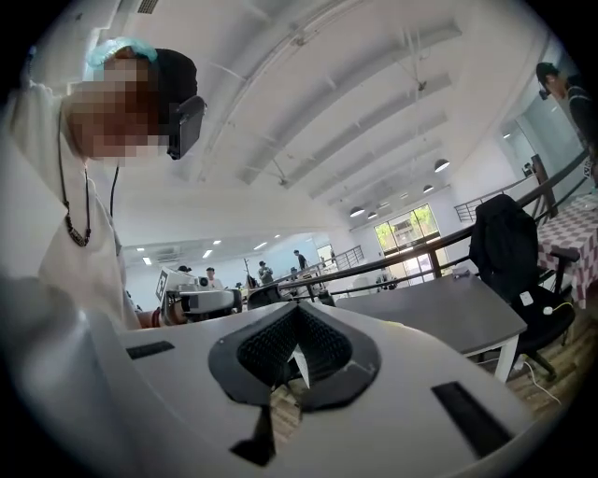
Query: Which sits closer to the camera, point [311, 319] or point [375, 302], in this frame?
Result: Looking at point [311, 319] and point [375, 302], the camera sits closer to point [311, 319].
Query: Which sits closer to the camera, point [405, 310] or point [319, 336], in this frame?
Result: Looking at point [405, 310] and point [319, 336], the camera sits closer to point [319, 336].
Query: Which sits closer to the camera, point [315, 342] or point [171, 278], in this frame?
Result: Looking at point [315, 342] and point [171, 278], the camera sits closer to point [315, 342].
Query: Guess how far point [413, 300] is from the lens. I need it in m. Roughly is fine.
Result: The range from the camera to point [413, 300] is 0.43 m.
